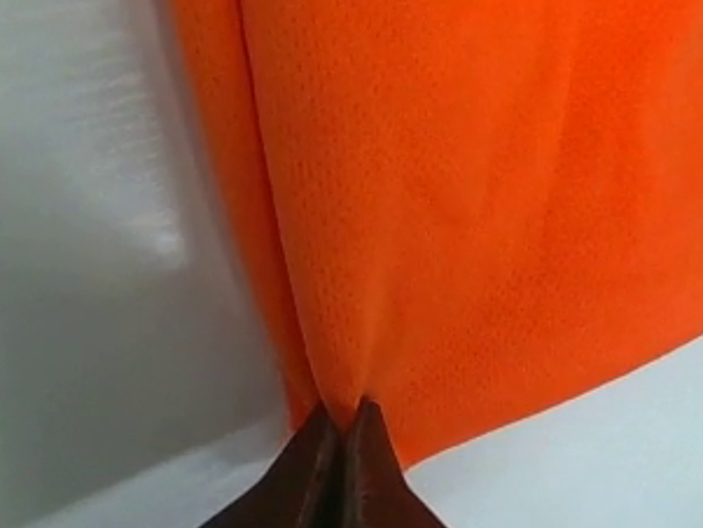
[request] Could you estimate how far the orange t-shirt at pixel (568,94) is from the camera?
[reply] 15.7 centimeters.
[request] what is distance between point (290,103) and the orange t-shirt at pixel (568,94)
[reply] 5.5 centimeters.
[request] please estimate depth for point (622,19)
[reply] 15.7 centimeters.
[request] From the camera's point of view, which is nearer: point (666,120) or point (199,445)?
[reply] Point (199,445).
